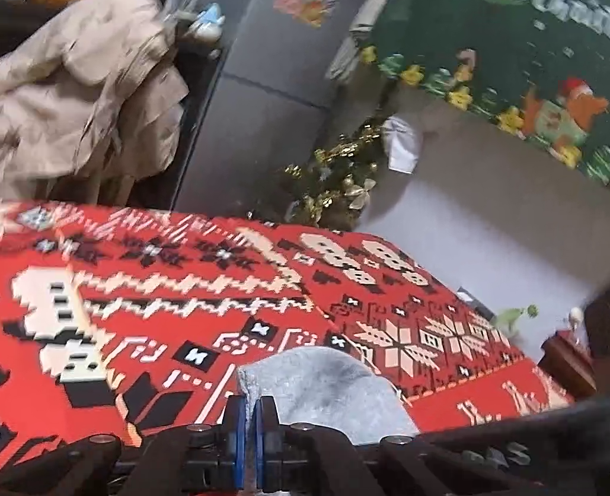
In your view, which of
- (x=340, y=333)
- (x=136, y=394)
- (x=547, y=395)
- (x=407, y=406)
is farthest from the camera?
(x=547, y=395)

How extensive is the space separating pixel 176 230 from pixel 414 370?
0.285 metres

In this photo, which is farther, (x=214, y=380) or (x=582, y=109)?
(x=582, y=109)

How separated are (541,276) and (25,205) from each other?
1.239m

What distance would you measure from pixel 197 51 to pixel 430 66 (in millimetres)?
767

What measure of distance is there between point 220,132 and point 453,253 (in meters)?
0.909

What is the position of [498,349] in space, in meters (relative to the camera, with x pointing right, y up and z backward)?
(0.260, -0.127, -0.538)

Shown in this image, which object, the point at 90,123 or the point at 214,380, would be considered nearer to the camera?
the point at 214,380

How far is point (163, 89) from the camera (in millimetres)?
926

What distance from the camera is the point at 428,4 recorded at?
4.113 feet

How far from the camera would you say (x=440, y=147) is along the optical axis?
1.432 m

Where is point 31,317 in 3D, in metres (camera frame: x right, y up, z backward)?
(-0.178, -0.041, -0.246)

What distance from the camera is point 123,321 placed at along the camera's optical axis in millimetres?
289

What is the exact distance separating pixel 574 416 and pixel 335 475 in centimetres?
8.8

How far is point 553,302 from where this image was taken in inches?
43.69

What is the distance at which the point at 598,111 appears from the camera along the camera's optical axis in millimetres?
889

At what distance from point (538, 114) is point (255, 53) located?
955mm

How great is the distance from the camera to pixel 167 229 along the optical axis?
1.496ft

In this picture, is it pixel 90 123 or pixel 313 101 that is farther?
pixel 313 101

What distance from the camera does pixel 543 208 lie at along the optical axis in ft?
3.775

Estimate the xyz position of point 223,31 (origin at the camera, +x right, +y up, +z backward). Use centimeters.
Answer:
(-26.7, 78.8, -143.7)

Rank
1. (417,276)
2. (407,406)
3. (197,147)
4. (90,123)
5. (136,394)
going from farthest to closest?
(197,147) → (90,123) → (417,276) → (407,406) → (136,394)

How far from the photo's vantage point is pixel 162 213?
0.485 meters
